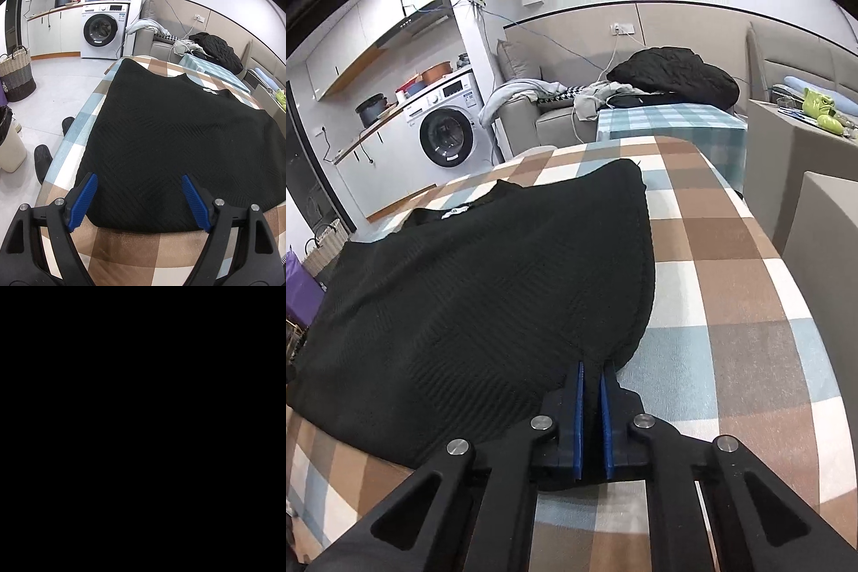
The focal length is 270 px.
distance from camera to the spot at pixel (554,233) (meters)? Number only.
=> 0.239
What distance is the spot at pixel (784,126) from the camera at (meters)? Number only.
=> 0.362
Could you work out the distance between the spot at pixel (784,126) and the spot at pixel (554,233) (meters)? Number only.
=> 0.568
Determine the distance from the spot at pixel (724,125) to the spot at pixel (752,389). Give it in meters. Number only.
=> 1.024
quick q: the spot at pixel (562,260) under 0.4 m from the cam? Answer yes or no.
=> yes
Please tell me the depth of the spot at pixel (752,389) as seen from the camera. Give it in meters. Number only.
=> 0.118
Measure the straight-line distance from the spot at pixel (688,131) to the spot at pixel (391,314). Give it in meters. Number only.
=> 0.981
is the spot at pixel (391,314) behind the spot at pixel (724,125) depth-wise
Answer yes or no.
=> no
